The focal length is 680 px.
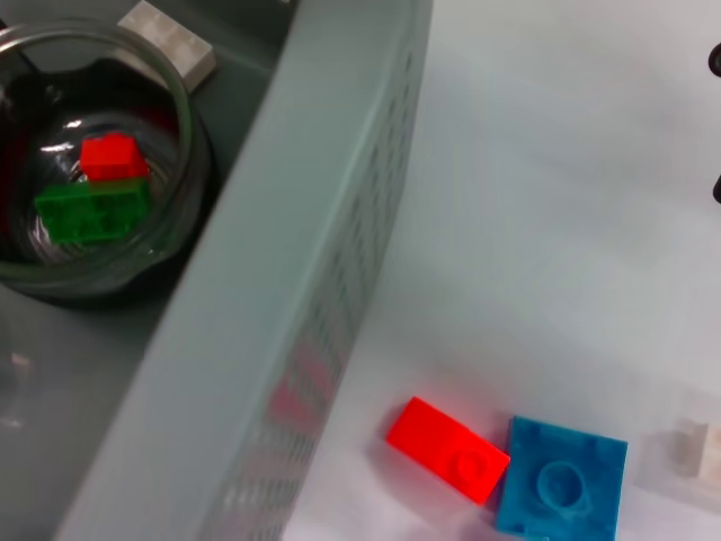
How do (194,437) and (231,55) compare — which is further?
(231,55)

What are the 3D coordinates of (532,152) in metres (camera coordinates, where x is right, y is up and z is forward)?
(0.060, 0.041, 0.231)

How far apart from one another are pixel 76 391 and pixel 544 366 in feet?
0.47

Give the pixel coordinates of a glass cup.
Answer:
[96, 182]

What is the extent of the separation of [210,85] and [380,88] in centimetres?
18.8

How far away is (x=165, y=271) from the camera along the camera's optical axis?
0.20 m

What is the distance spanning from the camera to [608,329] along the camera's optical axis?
0.21 meters

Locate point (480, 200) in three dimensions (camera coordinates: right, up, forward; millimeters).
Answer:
(42, 25, 227)

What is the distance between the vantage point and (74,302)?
0.19 metres

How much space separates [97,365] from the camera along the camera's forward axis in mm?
215

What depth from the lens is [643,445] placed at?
0.20 metres

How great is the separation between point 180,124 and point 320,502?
0.377 feet

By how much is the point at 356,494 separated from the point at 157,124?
129 millimetres

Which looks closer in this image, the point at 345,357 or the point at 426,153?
the point at 345,357

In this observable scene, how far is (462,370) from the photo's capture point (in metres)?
0.21

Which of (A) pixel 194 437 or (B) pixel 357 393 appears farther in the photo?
(B) pixel 357 393

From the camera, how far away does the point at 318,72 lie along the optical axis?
62 mm

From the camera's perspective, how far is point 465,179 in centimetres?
22.9
